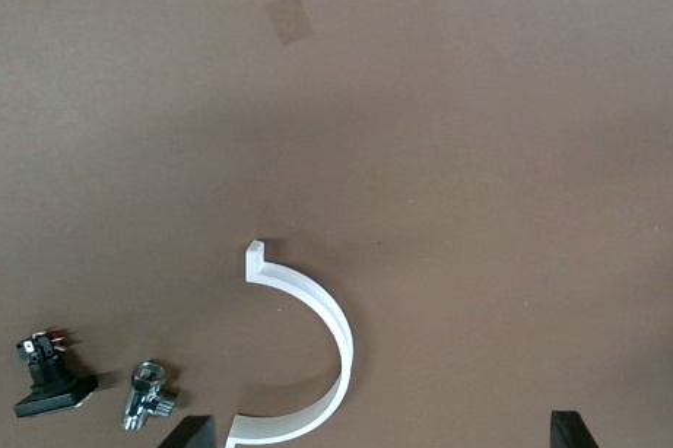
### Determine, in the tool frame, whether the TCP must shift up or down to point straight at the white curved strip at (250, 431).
It's down in the gripper's frame.

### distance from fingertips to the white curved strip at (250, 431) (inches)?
14.0 in from the fingertips.

